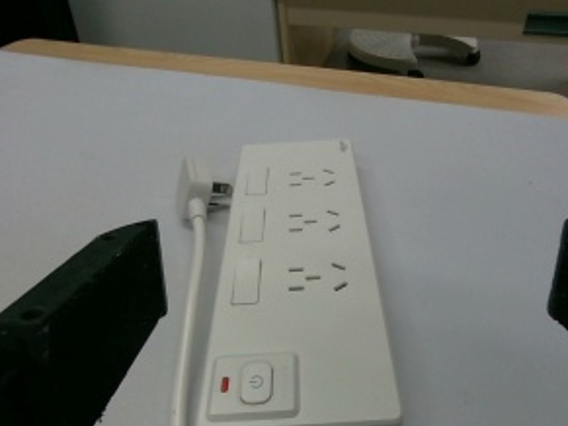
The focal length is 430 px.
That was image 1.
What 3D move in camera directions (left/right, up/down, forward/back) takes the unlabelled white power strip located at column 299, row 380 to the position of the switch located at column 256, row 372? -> left by 19 mm, up by 3 mm and forward by 0 mm
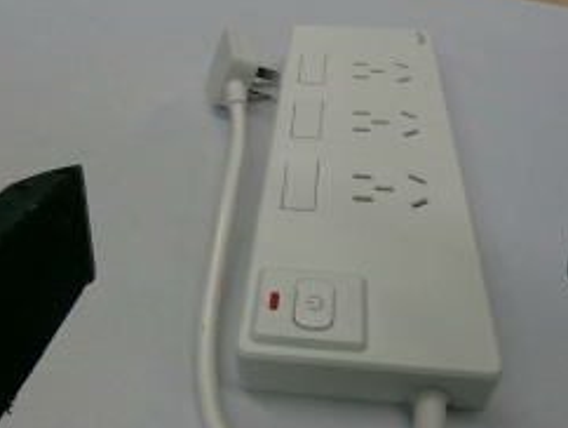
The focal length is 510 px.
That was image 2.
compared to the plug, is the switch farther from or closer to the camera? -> closer
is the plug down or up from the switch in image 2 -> up
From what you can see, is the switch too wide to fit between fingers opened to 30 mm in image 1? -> nope
